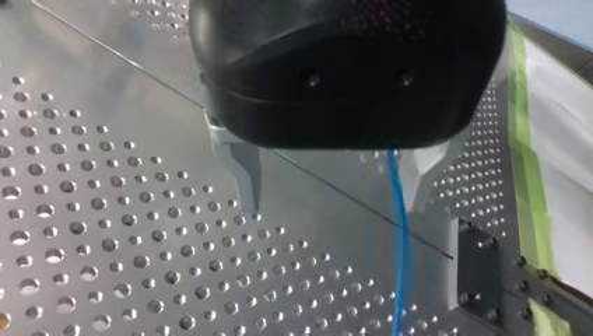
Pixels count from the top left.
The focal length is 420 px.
Looking at this photo, would you say point (4, 37) is nearer to the camera than point (409, 224)? yes
Depth to point (386, 300), please. approx. 320 millimetres
Can you tell me whether point (325, 174) or point (576, 210) is closer to the camera? point (325, 174)
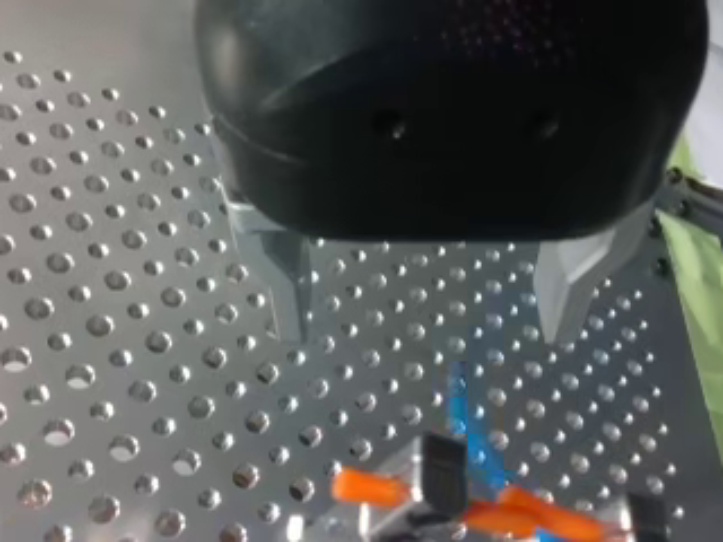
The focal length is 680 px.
Looking at this photo, would you say the perforated table at (59, 339) is nearer to the camera than point (511, 436)? yes
Depth to point (394, 357), please. approx. 282 millimetres
